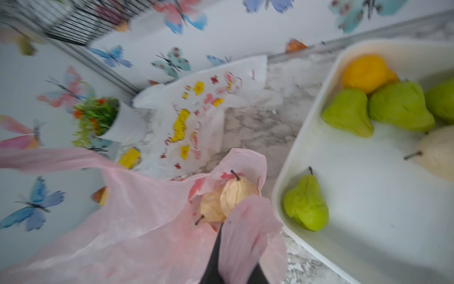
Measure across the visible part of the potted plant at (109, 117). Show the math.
True span ~ 12.1 cm
Endpoints: (109, 97), (109, 139)
Span in the image = 139 - 97 = 42 px
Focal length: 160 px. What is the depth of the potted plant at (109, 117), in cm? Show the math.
Depth = focal length * true span / span in the image = 160 * 12.1 / 42 = 46.1 cm
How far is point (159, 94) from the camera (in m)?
0.514
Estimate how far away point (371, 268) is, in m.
0.246
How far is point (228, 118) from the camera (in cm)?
44.9
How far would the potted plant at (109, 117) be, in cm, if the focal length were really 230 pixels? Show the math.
Depth = focal length * true span / span in the image = 230 * 12.1 / 42 = 66.3 cm
